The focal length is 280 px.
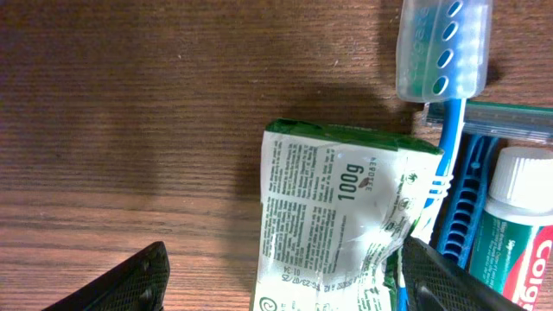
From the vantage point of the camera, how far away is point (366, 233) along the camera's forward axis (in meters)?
0.08

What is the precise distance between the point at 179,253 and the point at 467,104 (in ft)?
0.42

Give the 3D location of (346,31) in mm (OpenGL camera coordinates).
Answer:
(26, 45, -102)

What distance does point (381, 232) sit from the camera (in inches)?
3.31

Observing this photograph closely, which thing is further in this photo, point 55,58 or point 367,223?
point 55,58

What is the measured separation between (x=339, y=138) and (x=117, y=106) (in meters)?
0.09

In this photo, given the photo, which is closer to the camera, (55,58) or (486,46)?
(486,46)

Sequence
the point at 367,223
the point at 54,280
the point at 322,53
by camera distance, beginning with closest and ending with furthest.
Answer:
the point at 367,223 → the point at 322,53 → the point at 54,280

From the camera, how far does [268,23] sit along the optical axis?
3.99 inches

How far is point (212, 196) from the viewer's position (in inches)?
4.63

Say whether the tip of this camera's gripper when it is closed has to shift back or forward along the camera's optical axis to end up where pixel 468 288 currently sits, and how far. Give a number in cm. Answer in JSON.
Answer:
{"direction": "back", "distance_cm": 3.3}

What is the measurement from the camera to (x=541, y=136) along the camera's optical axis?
3.36 inches

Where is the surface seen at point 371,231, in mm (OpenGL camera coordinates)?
(29, -23, -83)

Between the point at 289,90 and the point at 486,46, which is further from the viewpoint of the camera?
the point at 289,90

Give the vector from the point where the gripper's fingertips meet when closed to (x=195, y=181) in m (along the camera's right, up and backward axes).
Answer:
(-0.032, 0.023, -0.022)

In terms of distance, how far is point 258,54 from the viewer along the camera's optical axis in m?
0.10

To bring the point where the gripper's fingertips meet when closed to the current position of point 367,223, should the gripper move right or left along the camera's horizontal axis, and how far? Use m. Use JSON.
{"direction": "right", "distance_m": 0.028}

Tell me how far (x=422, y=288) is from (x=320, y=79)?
75 mm

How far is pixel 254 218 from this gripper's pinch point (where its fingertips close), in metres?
0.03

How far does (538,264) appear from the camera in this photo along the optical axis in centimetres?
9.8

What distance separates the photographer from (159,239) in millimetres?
123

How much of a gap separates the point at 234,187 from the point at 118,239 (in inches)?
2.28

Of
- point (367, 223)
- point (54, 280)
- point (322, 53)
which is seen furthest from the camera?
point (54, 280)

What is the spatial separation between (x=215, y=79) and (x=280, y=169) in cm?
4.6

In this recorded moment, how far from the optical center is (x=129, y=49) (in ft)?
0.34

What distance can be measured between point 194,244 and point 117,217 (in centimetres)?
3.5

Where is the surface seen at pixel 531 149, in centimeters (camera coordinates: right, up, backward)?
(8.9, 0.2, -9.6)
